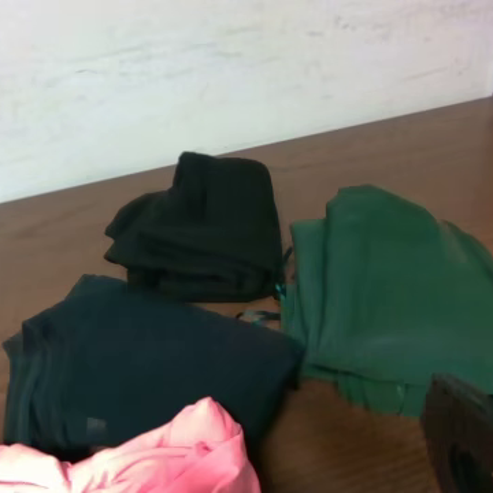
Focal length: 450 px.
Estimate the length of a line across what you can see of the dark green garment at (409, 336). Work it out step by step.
True span ~ 13.7 cm
Opposite edges: (408, 414), (413, 204)
Span in pixels = sqrt((413 - 408)**2 + (414 - 204)**2) = 210 px
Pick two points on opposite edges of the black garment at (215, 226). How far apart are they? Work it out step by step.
True span ~ 16.0 cm
Opposite edges: (108, 226), (278, 226)
Span in pixels = 278 - 108 = 170 px
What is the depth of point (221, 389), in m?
0.26
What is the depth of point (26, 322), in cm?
35.1
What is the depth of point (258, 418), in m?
0.25
